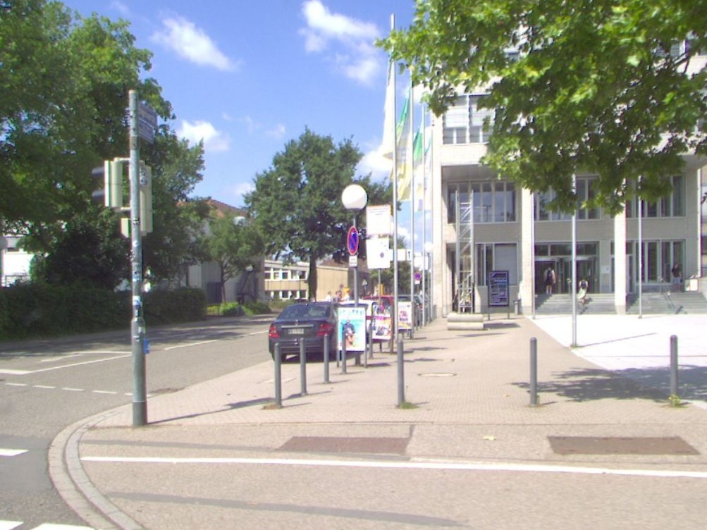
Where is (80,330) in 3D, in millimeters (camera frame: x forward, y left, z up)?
(30852, 12254, -2845)

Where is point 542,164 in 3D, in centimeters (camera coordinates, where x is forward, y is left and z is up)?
(825, -223, 114)

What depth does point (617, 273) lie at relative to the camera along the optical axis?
4107 cm

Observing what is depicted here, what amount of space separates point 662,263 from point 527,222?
1074cm

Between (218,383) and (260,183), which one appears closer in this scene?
(218,383)

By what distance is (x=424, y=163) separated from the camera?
32.7m

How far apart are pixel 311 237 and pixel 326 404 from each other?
62.4 meters

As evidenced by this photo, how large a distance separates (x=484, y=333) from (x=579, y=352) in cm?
753

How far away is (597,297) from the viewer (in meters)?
43.0

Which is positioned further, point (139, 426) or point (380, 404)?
point (380, 404)

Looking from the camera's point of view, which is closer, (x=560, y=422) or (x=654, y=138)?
(x=560, y=422)

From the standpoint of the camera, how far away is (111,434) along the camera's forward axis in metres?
7.93

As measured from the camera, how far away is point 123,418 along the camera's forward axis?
29.7ft

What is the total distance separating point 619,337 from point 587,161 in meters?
16.9

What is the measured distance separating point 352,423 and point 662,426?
11.0 feet

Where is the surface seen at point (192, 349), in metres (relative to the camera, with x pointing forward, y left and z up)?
(20.70, 4.82, -2.45)

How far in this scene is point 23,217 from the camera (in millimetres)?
29799

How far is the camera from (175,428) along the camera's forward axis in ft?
26.3

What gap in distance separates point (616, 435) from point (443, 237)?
4174 cm

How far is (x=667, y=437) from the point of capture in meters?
6.73

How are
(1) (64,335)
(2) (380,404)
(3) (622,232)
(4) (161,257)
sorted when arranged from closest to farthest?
(2) (380,404) < (1) (64,335) < (4) (161,257) < (3) (622,232)

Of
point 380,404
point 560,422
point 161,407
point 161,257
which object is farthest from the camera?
point 161,257

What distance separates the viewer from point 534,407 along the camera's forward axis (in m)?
8.53
